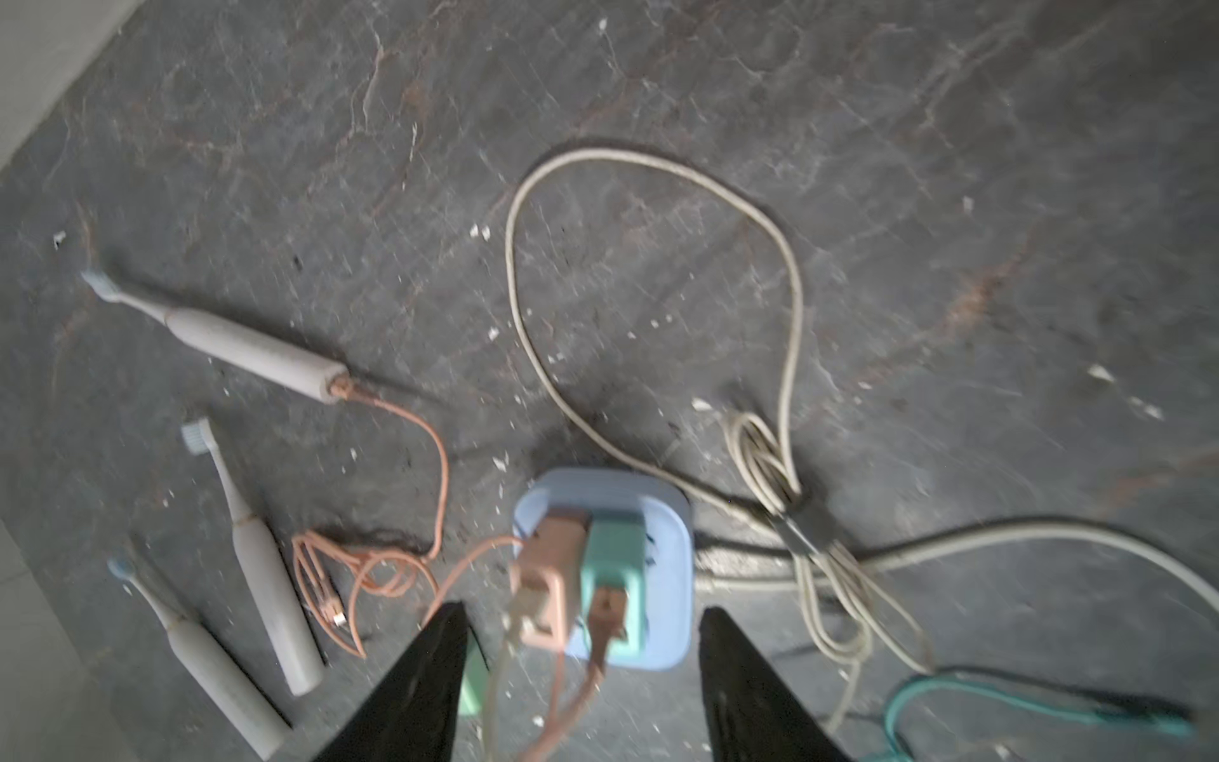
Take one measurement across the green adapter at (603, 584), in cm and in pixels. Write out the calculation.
Real size: about 2.7 cm
Edges: (580, 584), (644, 586)
Size in the image = sqrt((644 - 580)^2 + (586 - 584)^2) = 64 px
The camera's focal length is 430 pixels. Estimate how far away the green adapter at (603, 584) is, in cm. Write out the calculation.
Depth = focal length * real size / size in the image = 430 * 2.7 / 64 = 18.1 cm
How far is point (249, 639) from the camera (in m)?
0.368
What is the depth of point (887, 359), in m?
0.196
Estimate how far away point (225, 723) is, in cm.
40.8
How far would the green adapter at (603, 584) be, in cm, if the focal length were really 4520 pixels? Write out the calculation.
Depth = focal length * real size / size in the image = 4520 * 2.7 / 64 = 190.7 cm
